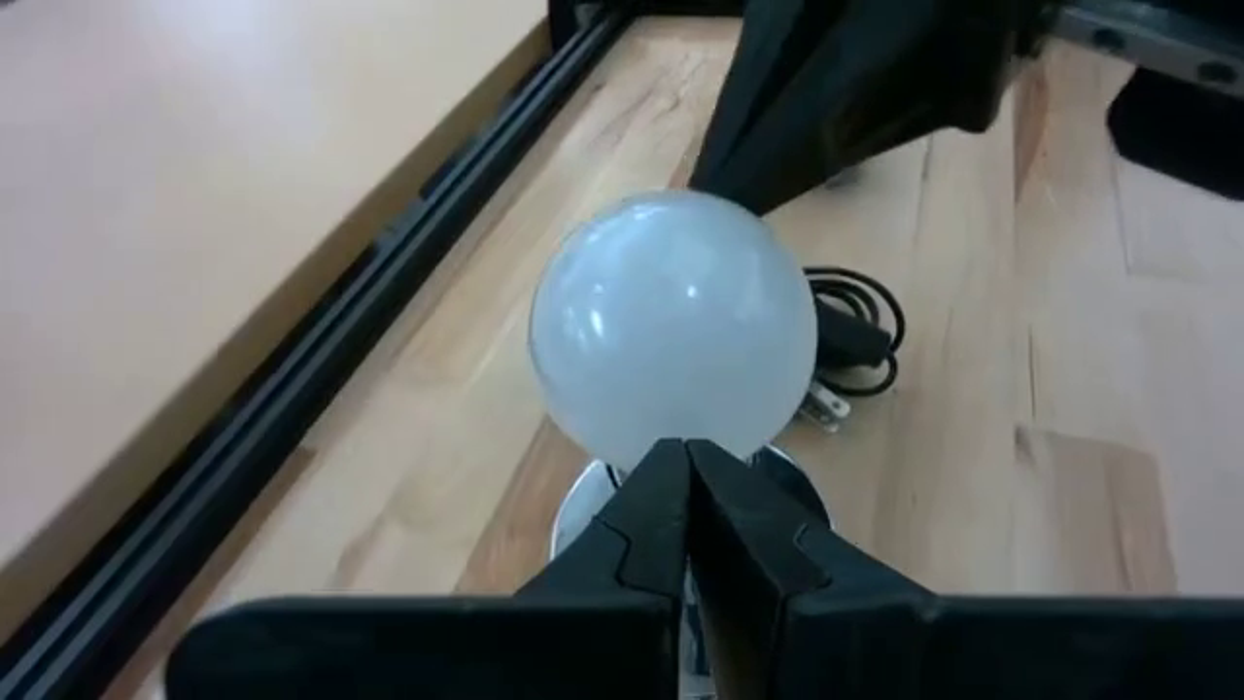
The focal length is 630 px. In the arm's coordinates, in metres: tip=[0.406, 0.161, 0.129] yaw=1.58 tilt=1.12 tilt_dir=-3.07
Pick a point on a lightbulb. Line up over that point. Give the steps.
Lightbulb: at (671, 341)
Going straight down, the gripper lands at: (708, 686)
Offset right in the image ≈ -0.001 m
Offset up in the image ≈ 0.016 m
Image right, in the arm's axes = (cos(yaw), sin(yaw)) = (cos(1.58), sin(1.58)) = (-0.009, 1.000)
Image up, in the arm's axes = (-sin(yaw), cos(yaw)) = (-1.000, -0.009)
Move = offset right · image right + offset up · image up = -0.001 · (-0.009, 1.000) + 0.016 · (-1.000, -0.009) = (-0.016, -0.001) m
Target = tip + move = (0.406, 0.161) + (-0.016, -0.001) = (0.390, 0.160) m
Length of the move = √((-0.016)² + (-0.001)²) = 0.016 m
Lined up before the move (within 0.02 m)? 0.016 < 0.02, so yes
